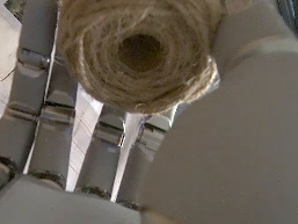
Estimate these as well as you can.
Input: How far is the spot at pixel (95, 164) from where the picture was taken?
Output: Looks like 12.6 cm.
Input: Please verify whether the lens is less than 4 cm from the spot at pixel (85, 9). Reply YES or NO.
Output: NO.
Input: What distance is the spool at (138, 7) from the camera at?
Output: 8.3 cm or so.
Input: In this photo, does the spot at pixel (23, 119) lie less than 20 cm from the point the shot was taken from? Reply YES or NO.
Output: YES.
